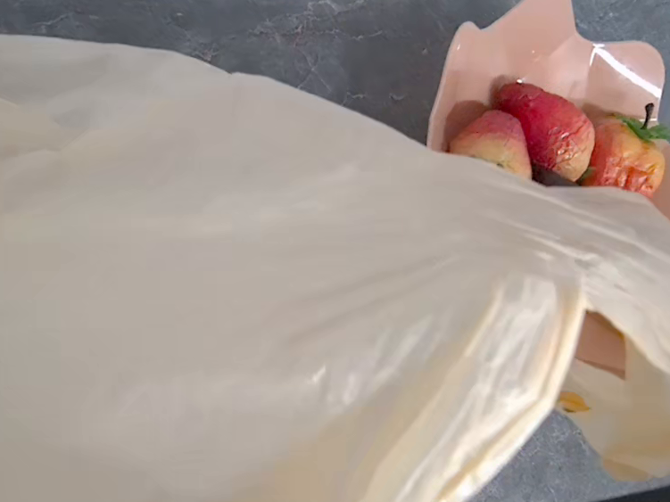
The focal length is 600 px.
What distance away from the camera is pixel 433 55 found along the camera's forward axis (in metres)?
0.442

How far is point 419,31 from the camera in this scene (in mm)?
441

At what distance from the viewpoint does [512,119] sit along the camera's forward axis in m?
0.396

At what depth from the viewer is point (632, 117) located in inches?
18.25

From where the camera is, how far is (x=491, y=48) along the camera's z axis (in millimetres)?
400

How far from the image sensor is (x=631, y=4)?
0.591 metres

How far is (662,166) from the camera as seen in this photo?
44.1 cm

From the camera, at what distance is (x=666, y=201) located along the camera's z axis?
1.539 feet
